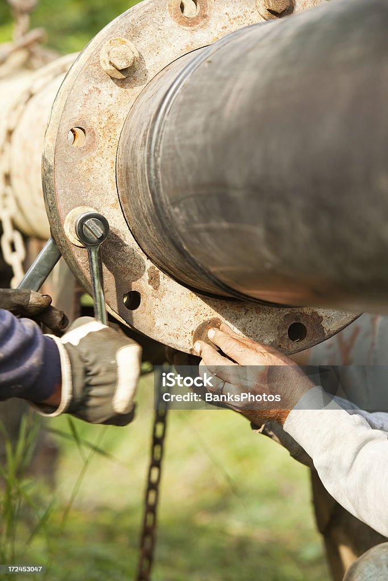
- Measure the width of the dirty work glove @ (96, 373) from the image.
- around 13 cm
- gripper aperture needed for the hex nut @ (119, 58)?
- around 5 cm
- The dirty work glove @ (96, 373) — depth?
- around 127 cm
